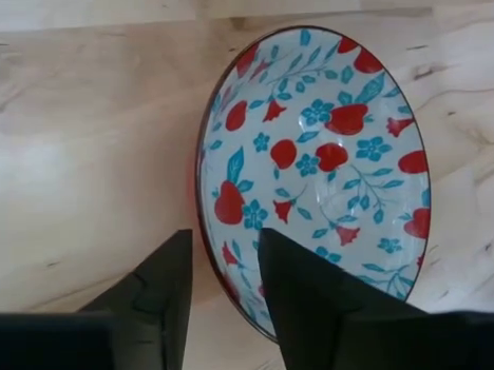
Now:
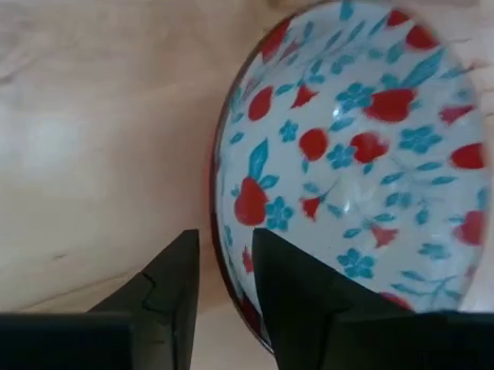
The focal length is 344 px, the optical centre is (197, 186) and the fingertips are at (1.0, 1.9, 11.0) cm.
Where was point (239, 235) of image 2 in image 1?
[221, 233]
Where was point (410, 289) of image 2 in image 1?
[371, 279]
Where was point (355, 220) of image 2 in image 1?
[322, 221]
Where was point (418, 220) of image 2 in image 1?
[375, 220]
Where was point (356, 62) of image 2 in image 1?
[316, 82]
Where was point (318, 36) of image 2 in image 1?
[283, 58]
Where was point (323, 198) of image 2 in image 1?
[294, 202]
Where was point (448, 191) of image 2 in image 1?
[398, 193]
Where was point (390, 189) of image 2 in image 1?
[351, 193]
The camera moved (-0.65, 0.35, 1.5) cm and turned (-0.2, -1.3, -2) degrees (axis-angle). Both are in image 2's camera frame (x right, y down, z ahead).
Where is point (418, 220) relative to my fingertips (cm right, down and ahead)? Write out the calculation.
Same point in image 1: (375, 220)
Lens distortion: small
Without the rotation = (375, 220) rotated by (0.2, 1.3, 2) degrees = (384, 226)
Parallax in x = 384 - 418 = -34 px
Pixels from centre = 384 - 197 = 187 px
Depth = (focal length * move right - pixels from centre * move ahead) / parallax = (344 * (-0.65) - 187 * 1.5) / (-34) = (-223.6 - 280.5) / (-34) = -504.1 / (-34) = 14.8 cm
Right of the camera = (x - centre x) * depth / focal length = (418 - 197) * 14.8 / 344 = 9.5 cm
Down from the camera = (y - centre y) * depth / focal length = (220 - 186) * 14.8 / 344 = 1.5 cm
From the fingertips = (right, down, depth) - fingertips = (9.5, 1.5, 14.8) - (1.0, 1.9, 11.0) = (8.5, -0.4, 3.8) cm
Between the fingers? no
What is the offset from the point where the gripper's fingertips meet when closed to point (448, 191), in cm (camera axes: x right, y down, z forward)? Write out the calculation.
Same point in image 1: (398, 193)
Lens distortion: small
Without the rotation = (398, 193) rotated by (0.2, 1.3, 2) degrees = (408, 199)
Parallax in x = 408 - 448 = -40 px
Pixels from centre = 408 - 197 = 211 px
Depth = (focal length * move right - pixels from centre * move ahead) / parallax = (344 * (-0.65) - 211 * 1.5) / (-40) = (-223.6 - 316.5) / (-40) = -540.1 / (-40) = 13.5 cm
Right of the camera = (x - centre x) * depth / focal length = (448 - 197) * 13.5 / 344 = 9.9 cm
Down from the camera = (y - centre y) * depth / focal length = (191 - 186) * 13.5 / 344 = 0.2 cm
From the fingertips = (right, down, depth) - fingertips = (9.9, 0.2, 13.5) - (1.0, 1.9, 11.0) = (8.9, -1.7, 2.5) cm
Between the fingers? no
